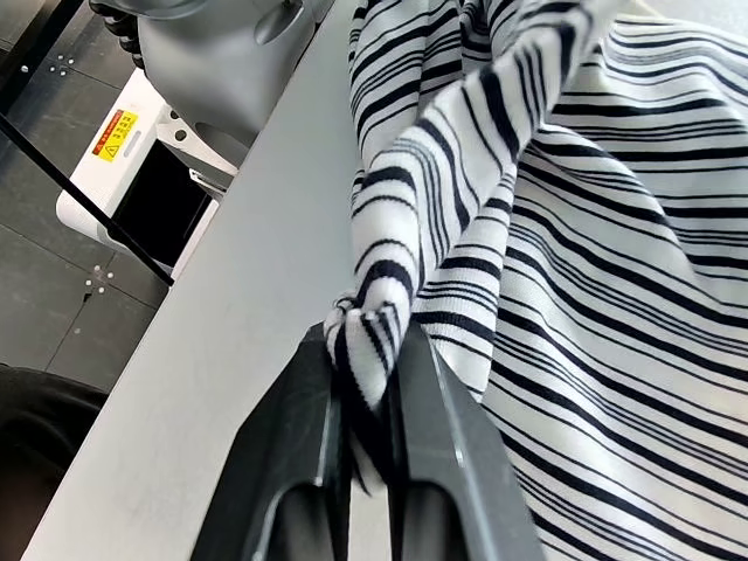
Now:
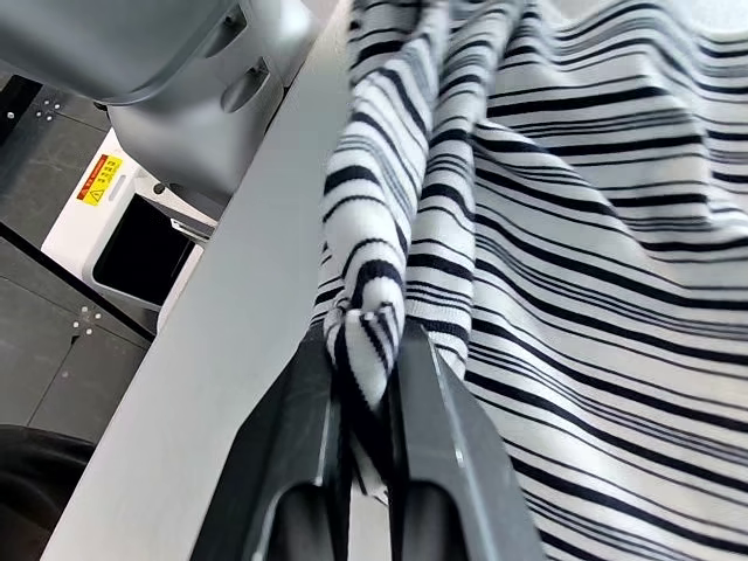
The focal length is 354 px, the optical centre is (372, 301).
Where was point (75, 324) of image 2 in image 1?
[87, 282]
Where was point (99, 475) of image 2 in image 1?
[133, 383]
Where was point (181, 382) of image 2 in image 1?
[211, 302]
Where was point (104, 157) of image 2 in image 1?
[120, 112]
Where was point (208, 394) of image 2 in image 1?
[237, 314]
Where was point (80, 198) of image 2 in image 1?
[95, 152]
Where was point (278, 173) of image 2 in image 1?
[308, 105]
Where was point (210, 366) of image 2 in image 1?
[239, 288]
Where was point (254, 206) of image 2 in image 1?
[283, 137]
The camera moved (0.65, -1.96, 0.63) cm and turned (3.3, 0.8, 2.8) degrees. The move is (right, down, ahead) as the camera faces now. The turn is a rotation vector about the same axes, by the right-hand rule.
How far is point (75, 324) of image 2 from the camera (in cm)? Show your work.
Same point in image 1: (87, 282)
Lens distortion: small
Without the rotation = (87, 282) rotated by (-3.3, -0.8, -2.8) degrees = (79, 317)
Disparity in y = 317 - 324 = -7 px, too small to triangulate
Depth by eye ≈ 92.9 cm
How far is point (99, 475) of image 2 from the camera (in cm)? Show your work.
Same point in image 1: (133, 383)
Lens distortion: small
Without the rotation = (133, 383) rotated by (-3.3, -0.8, -2.8) degrees = (127, 418)
Disparity in y = 418 - 475 = -57 px
Pixels from centre = 418 - 301 = 117 px
Depth = (focal length * move down - pixels from centre * move ahead) / disparity = (354 * (-1.96) - 117 * 0.63) / (-57) = (-693.84 - 73.71) / (-57) = -767.55 / (-57) = 13.5 cm
